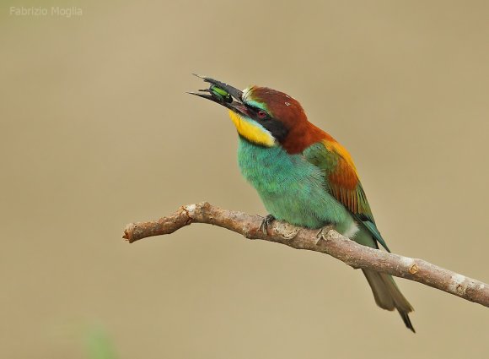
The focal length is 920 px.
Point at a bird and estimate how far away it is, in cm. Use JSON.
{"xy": [303, 175], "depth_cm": 63.7}
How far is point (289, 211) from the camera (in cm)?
64.3
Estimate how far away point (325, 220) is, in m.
0.648
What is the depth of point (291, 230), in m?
0.642
